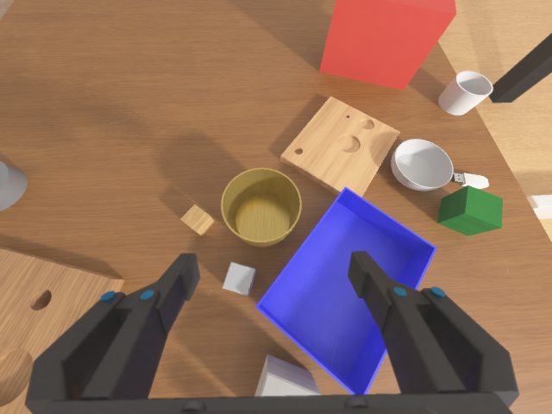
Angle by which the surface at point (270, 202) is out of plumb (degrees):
90
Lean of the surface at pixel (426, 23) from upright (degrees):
0
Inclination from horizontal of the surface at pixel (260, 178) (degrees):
86
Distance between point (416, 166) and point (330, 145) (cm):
11.6
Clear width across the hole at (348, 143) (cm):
3.1
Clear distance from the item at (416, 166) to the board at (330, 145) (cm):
0.7
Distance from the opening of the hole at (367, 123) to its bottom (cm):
0.5
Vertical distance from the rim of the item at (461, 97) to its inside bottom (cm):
2.9
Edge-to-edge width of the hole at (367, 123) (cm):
2.0
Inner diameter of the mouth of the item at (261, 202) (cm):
7.1
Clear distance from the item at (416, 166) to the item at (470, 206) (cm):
1.3
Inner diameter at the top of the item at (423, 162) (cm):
6.8
